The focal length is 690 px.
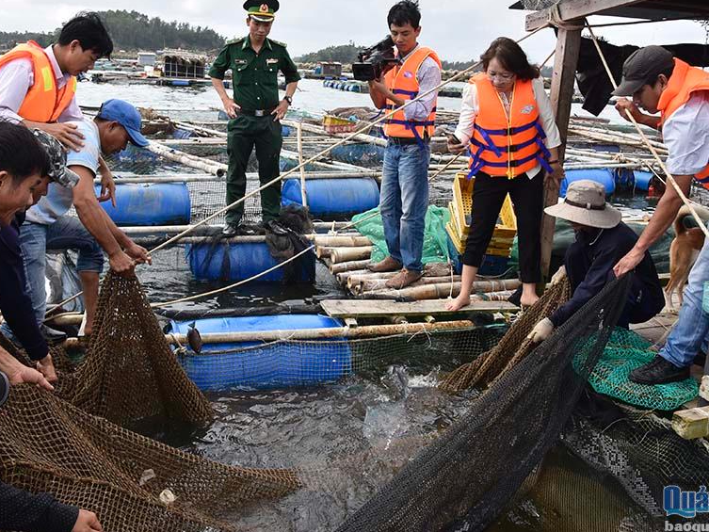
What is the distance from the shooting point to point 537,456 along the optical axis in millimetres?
3800

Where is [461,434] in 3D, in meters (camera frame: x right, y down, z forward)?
(0.47, 0.74, 3.04)

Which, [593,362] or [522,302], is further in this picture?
[522,302]

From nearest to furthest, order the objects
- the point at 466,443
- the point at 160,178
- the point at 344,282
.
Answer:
1. the point at 466,443
2. the point at 344,282
3. the point at 160,178

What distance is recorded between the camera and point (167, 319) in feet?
17.8

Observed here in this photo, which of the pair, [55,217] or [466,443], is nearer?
[466,443]

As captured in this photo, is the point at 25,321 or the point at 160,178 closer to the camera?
the point at 25,321

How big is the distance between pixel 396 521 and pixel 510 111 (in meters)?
3.83

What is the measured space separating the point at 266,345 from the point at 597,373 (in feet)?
7.85

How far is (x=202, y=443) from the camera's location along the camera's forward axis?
4589 millimetres

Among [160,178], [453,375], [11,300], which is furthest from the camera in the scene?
[160,178]

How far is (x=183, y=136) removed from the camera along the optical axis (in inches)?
745

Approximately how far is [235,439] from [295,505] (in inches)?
37.0

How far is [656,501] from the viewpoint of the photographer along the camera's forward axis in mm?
4240

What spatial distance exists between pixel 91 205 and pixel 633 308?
3.67 m

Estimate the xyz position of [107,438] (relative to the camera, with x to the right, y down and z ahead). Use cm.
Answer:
(-123, 86, 339)

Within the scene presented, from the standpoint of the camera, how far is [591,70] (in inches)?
253

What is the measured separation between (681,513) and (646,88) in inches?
101

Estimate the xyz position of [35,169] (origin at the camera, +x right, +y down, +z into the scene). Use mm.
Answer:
(-1238, -376, 2634)

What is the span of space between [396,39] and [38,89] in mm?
3326

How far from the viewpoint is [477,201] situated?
5934 mm

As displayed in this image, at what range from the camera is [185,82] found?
151 ft

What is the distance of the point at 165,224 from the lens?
9858 mm
